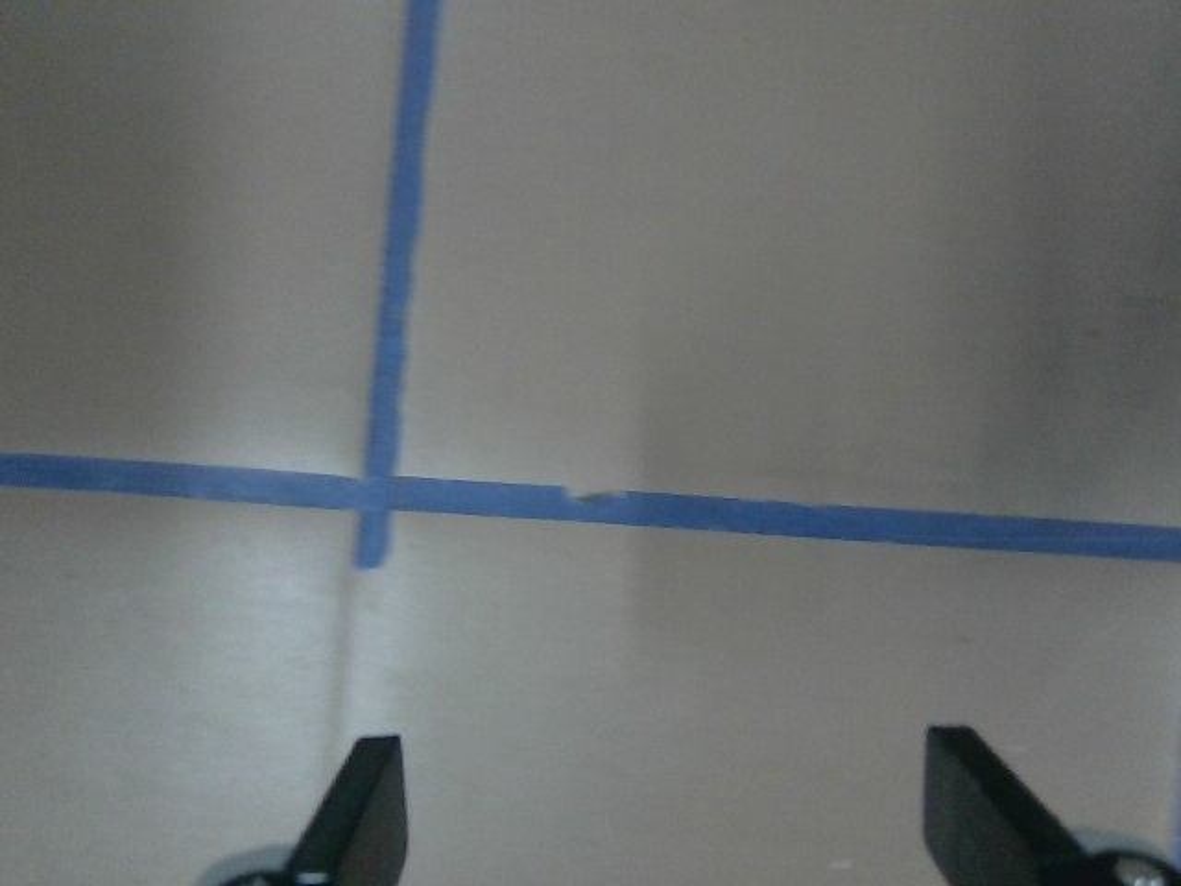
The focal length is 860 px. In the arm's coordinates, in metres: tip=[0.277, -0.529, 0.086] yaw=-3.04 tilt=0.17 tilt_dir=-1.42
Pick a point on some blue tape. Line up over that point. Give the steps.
Blue tape: at (408, 189)
Where the gripper would land: (640, 660)
Gap right in the picture ~ -0.062 m
Gap up in the picture ~ 0.137 m
Picture right, in the arm's axes = (cos(yaw), sin(yaw)) = (cos(-3.04), sin(-3.04)) = (-0.995, -0.101)
Picture up, in the arm's axes = (-sin(yaw), cos(yaw)) = (0.101, -0.995)
Move = gap right * picture right + gap up * picture up = -0.062 * (-0.995, -0.101) + 0.137 * (0.101, -0.995) = (0.076, -0.130) m
Target = tip + move = (0.277, -0.529) + (0.076, -0.130) = (0.353, -0.659) m
Distance to move = sqrt(0.076**2 + (-0.130)**2) = 0.151 m
Lined up before the move (within 0.02 m)? 0.151 >= 0.02, so no
